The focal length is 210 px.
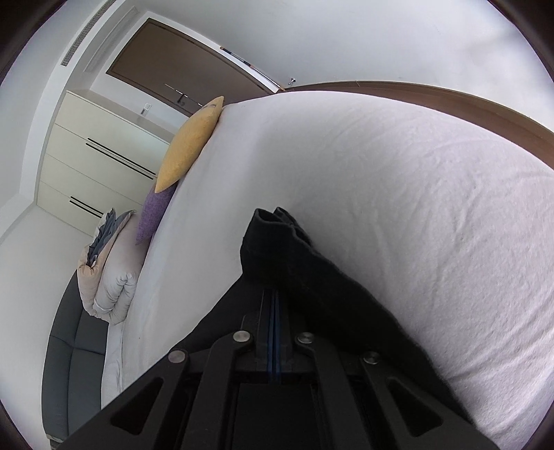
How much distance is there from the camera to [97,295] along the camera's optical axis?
0.925 m

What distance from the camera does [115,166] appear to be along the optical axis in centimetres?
186.1

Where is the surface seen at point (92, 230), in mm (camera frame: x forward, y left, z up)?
(2063, 2457, 135)

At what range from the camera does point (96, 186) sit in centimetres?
184.0

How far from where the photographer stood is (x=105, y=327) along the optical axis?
4.007ft

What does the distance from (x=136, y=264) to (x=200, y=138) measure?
0.720 metres

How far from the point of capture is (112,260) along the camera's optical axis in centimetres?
88.8

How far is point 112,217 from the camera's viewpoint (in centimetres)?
106.3

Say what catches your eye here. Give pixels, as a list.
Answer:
- bed (398, 190)
- pants (311, 277)

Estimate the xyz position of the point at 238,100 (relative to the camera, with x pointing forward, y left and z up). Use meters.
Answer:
(2.416, 0.516, 1.893)

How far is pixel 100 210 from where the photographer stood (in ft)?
6.567

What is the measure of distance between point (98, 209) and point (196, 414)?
2994 millimetres

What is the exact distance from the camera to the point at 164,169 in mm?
798
